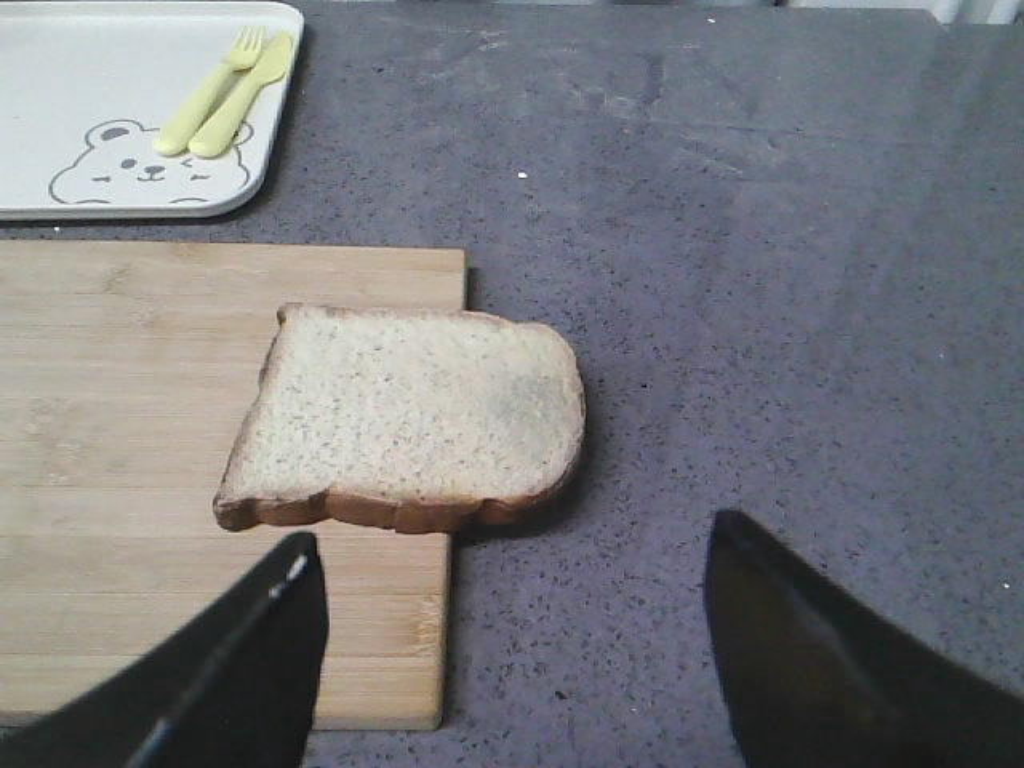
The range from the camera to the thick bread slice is 31.7 centimeters.
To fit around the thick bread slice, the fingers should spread 13.5 centimeters.
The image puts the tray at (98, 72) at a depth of 55.6 centimeters.
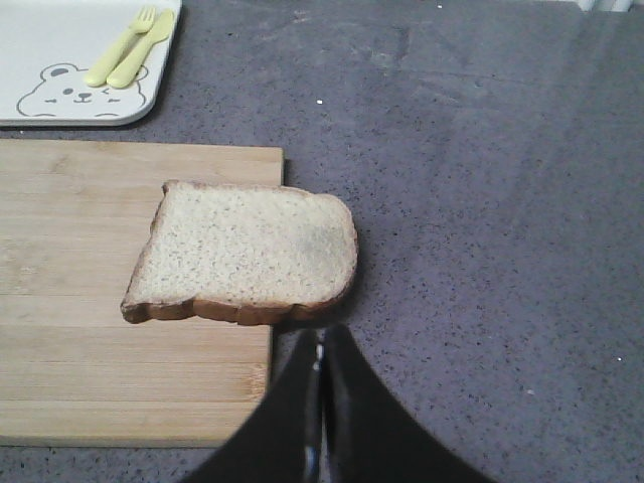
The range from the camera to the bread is 31.3 centimeters.
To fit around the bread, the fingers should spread 13.5 centimeters.
